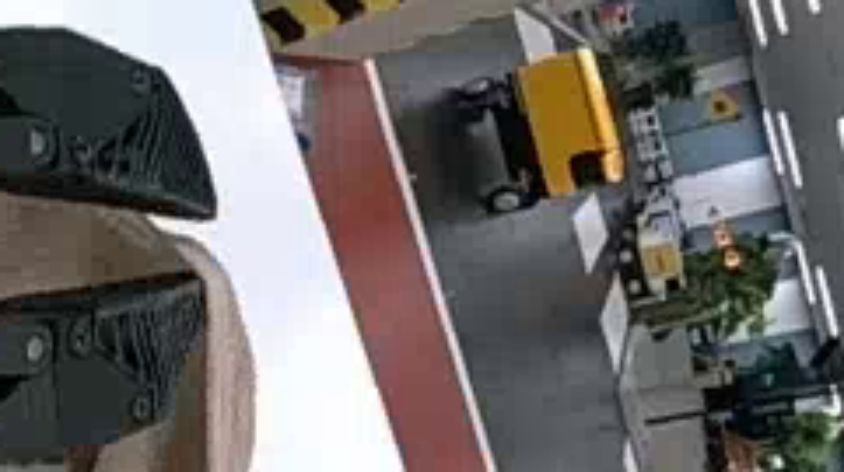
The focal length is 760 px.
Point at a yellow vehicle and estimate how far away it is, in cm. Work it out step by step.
Location: (548, 103)
Edge pixels: (525, 68), (561, 192)
Apparent size = √((561 - 525)² + (192 - 68)²) = 129 px
Physical size ≈ 68.4 cm
Distance from the camera = focal length · physical size / apparent size = 760 · 68.4 / 129 = 403.0 cm
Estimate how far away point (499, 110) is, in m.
4.128
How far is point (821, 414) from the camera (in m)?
11.398
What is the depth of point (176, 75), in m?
0.467
